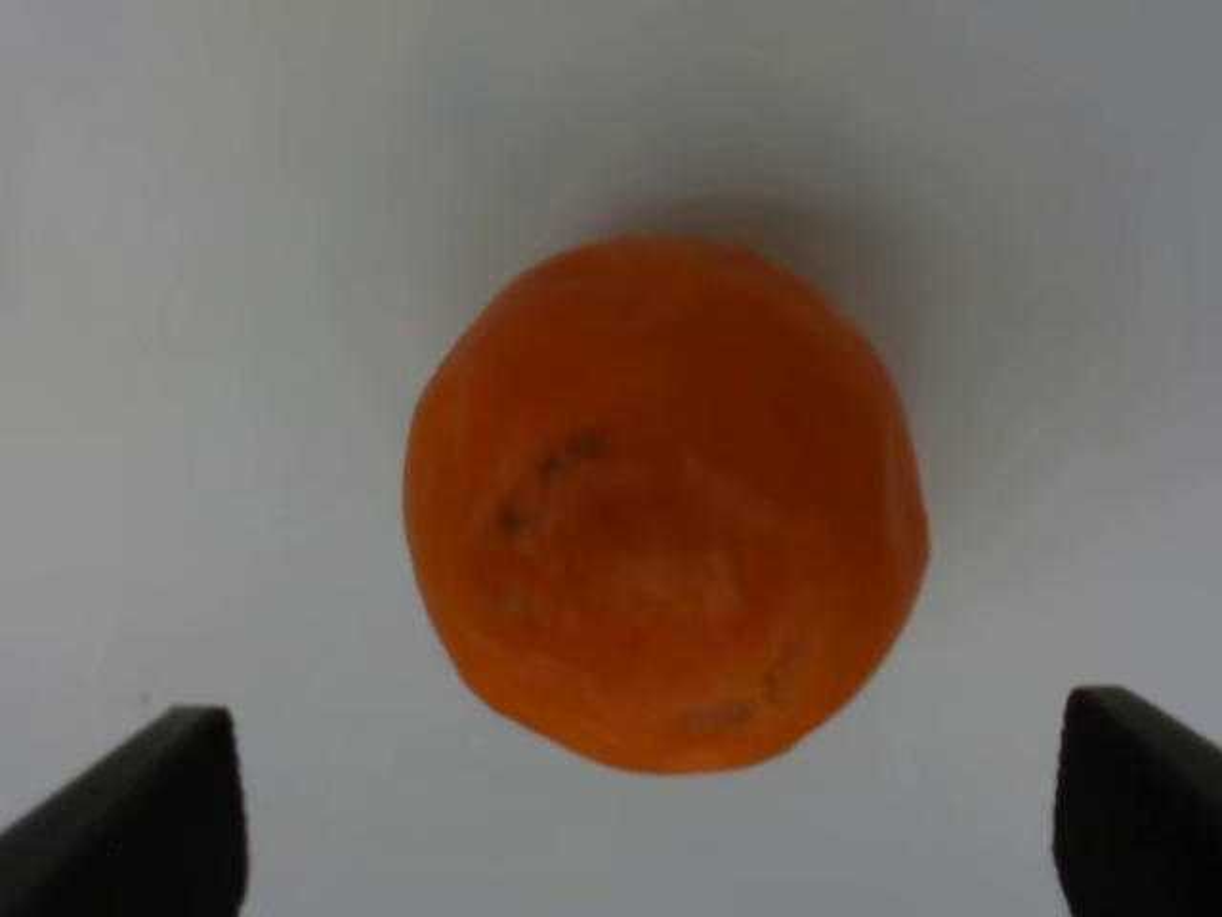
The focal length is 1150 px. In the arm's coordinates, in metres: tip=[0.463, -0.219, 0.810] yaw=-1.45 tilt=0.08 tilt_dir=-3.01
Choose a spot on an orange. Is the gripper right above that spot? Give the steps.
Orange: pixel (663, 501)
Going straight down, the gripper lands at: (644, 638)
Error right in the picture ≈ 0.002 m
Error up in the picture ≈ 0.016 m
Picture right, in the arm's axes = (cos(yaw), sin(yaw)) = (cos(-1.45), sin(-1.45)) = (0.121, -0.993)
Picture up, in the arm's axes = (-sin(yaw), cos(yaw)) = (0.993, 0.121)
Move = error right · picture right + error up · picture up = 0.002 · (0.121, -0.993) + 0.016 · (0.993, 0.121) = (0.016, 0.000) m
New position = tip + move = (0.463, -0.219) + (0.016, 0.000) = (0.479, -0.219) m
Length of the move = √(0.016² + 0.000²) = 0.016 m
Lined up (within 0.02 m)? 0.016 < 0.02, so yes
